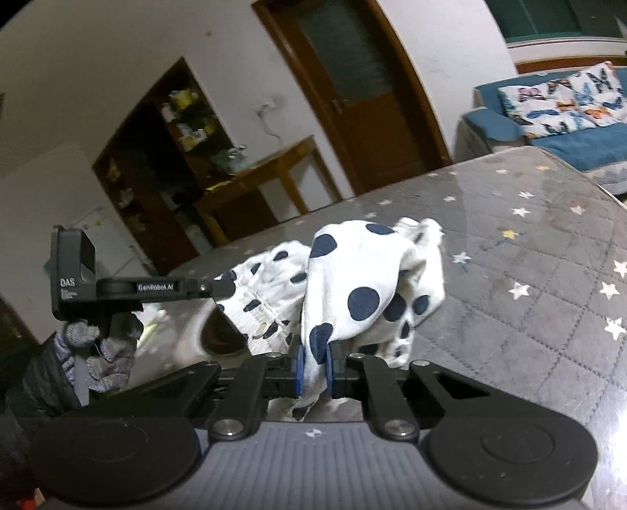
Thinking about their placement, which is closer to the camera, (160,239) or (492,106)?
(492,106)

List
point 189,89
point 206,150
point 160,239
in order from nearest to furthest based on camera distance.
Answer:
1. point 189,89
2. point 206,150
3. point 160,239

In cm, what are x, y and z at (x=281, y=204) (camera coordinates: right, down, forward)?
(-26.1, -57.1, 239.6)

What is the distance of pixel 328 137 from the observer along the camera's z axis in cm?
199.8

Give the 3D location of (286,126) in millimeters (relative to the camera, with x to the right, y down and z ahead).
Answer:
(-193, -1101, 2002)

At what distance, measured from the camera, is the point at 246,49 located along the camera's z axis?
65.64 inches

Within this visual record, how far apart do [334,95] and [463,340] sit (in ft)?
6.884

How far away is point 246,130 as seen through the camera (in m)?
2.069

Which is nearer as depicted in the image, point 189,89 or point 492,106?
point 492,106

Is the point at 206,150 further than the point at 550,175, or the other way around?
the point at 206,150

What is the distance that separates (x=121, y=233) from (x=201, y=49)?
234.9cm

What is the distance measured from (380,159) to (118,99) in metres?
2.572

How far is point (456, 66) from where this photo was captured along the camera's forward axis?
146.9cm

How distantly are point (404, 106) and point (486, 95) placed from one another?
0.670 meters

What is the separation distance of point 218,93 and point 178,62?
0.531 m

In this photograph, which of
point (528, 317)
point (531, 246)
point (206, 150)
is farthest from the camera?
point (206, 150)

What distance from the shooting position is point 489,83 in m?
1.457

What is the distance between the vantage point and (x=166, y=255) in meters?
3.222

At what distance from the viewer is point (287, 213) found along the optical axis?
242.9 cm

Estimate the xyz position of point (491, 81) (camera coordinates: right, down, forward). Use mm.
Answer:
(1276, -1357, 1447)

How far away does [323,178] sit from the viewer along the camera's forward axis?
2.196 meters

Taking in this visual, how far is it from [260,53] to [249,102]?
41.4 cm

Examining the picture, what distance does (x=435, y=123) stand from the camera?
1899 mm
